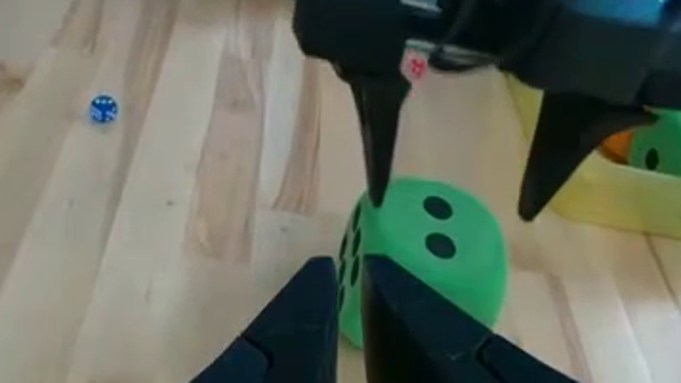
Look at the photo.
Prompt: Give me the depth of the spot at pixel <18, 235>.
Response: 350 millimetres or so.

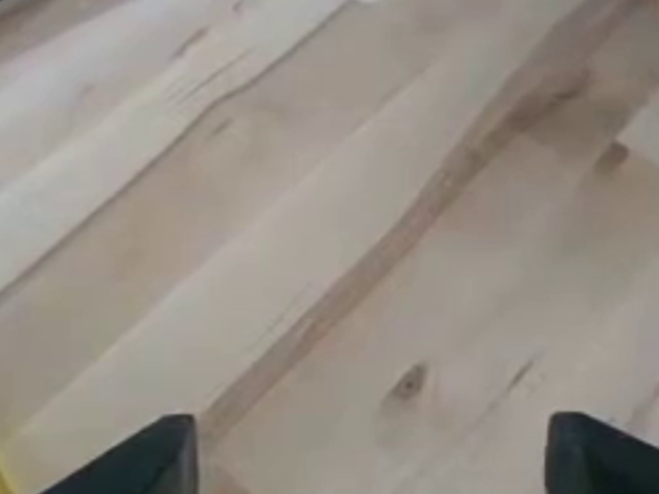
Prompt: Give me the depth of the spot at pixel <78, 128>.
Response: 372 millimetres or so.

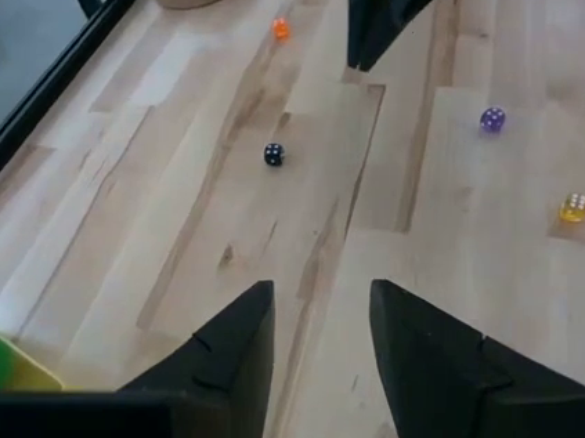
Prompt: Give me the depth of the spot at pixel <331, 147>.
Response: 381 millimetres or so.

